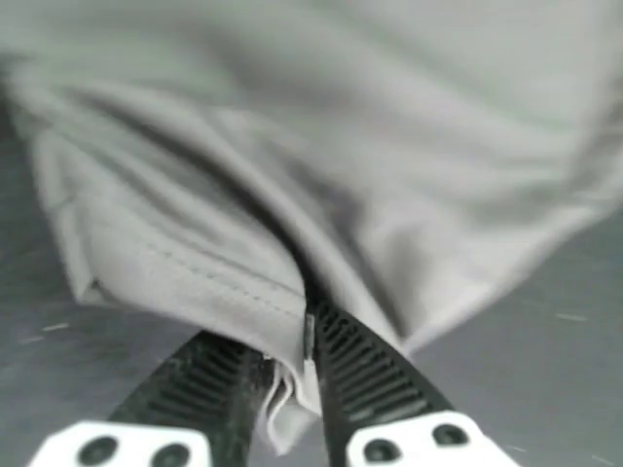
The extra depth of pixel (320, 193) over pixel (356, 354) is 36 mm.
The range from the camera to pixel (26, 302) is 128 mm.
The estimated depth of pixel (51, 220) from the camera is 127 mm.
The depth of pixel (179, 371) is 101 mm.
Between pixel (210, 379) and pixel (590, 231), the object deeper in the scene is pixel (590, 231).
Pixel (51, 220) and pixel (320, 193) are 80 mm apart.
